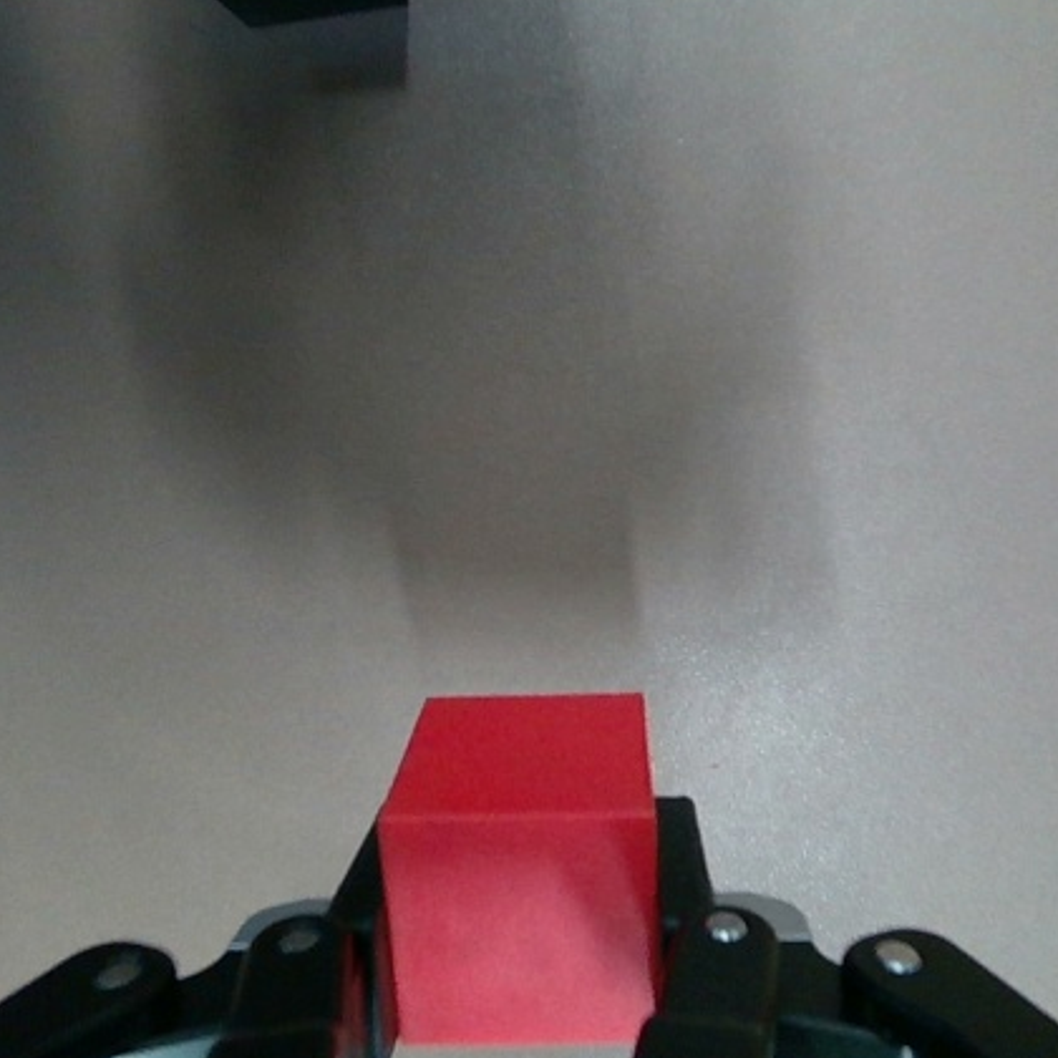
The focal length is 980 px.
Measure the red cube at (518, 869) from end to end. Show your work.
Actual size: about 4.8 cm
Edge pixels: (513, 695), (523, 1043)
Size in pixels = sqrt((523 - 513)^2 + (1043 - 695)^2) = 348 px
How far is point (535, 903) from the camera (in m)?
0.122
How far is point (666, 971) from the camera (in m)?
0.113
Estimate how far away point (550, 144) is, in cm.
20.2
